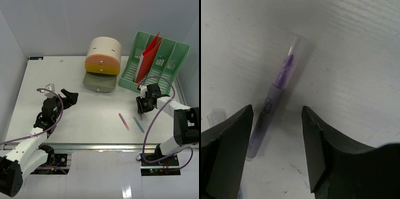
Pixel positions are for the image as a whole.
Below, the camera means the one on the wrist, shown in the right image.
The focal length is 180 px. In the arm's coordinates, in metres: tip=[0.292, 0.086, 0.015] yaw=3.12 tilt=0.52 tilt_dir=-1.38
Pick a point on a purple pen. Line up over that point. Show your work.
Purple pen: pixel (270, 103)
Where the gripper would land: (276, 109)
Error right in the image ≈ -0.005 m
Error up in the image ≈ 0.005 m
Image right, in the arm's axes = (cos(yaw), sin(yaw)) = (cos(3.12), sin(3.12)) = (-1.000, 0.022)
Image up, in the arm's axes = (-sin(yaw), cos(yaw)) = (-0.022, -1.000)
Move = error right × image right + error up × image up = -0.005 × (-1.000, 0.022) + 0.005 × (-0.022, -1.000) = (0.005, -0.005) m
New position = tip + move = (0.292, 0.086) + (0.005, -0.005) = (0.297, 0.081) m
Length of the move = √(0.005² + (-0.005)²) = 0.007 m
Lined up before moving (within 0.02 m)? 0.007 < 0.02, so yes
